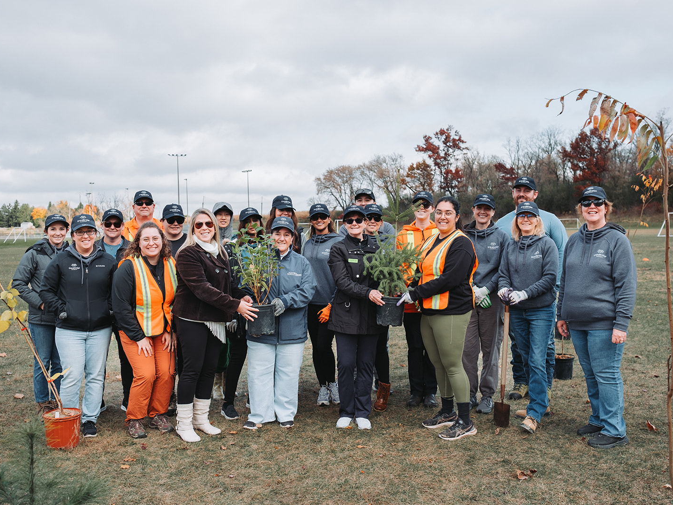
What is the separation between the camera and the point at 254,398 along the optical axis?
4.95 m

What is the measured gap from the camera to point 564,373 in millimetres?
5978

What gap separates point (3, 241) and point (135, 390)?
2200 inches

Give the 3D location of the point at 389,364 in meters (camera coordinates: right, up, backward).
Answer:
(0.78, -1.64, -7.29)

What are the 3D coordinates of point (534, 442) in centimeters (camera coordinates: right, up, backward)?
(176, -169, -445)

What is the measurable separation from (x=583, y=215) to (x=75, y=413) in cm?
484

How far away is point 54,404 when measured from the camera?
5094 mm

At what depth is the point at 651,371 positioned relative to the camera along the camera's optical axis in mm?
6215

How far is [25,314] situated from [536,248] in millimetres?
4708

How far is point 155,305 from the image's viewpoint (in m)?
4.64

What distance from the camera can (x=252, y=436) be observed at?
469 cm

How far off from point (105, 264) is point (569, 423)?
15.5 ft

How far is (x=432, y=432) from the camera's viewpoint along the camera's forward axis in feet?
15.6

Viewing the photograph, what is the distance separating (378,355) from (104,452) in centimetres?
282

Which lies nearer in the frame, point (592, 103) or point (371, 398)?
point (592, 103)

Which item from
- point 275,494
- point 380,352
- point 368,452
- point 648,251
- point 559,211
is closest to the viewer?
point 275,494

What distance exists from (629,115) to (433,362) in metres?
3.24

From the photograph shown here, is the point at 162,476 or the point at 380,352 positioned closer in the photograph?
the point at 162,476

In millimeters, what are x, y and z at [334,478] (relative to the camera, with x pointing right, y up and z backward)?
(-15, -1754, -3852)

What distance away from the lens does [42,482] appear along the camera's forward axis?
201cm

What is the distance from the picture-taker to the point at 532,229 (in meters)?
5.05

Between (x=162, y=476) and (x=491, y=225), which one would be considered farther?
(x=491, y=225)

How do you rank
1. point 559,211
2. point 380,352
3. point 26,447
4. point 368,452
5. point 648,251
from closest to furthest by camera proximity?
1. point 26,447
2. point 368,452
3. point 380,352
4. point 648,251
5. point 559,211
